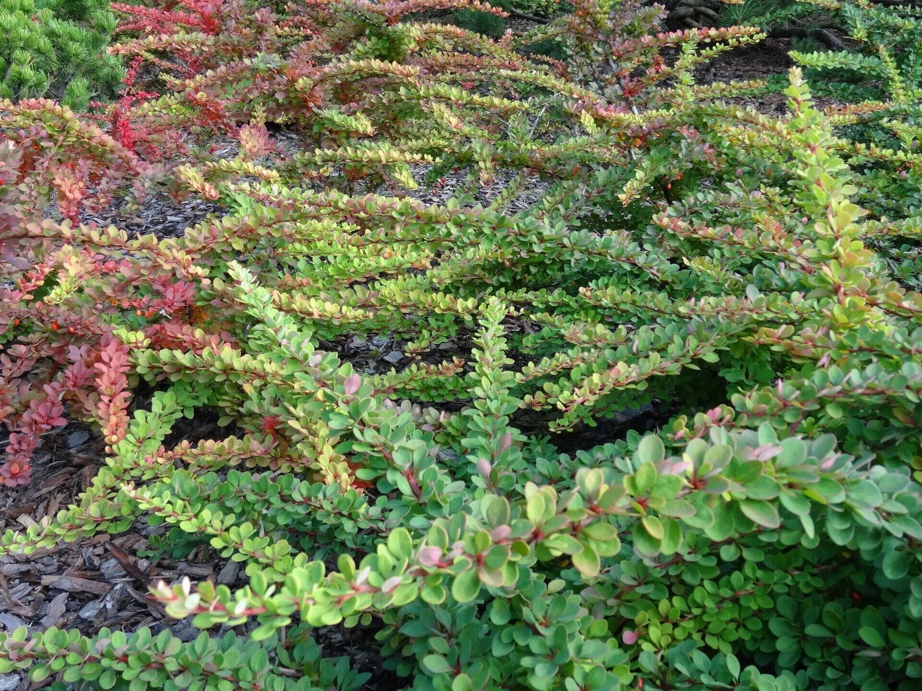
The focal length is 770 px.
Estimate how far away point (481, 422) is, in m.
0.569
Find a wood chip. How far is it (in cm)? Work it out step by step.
Position in the image: (76, 584)
Opposite edges: (42, 579), (108, 589)
Span in the image = √((108 - 42)² + (589 - 579)²) = 67 px
True span ≈ 6.0 cm
Depth = focal length · true span / span in the image = 770 · 6.0 / 67 = 69.0 cm
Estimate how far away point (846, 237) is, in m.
0.531
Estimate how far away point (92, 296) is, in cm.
73.9
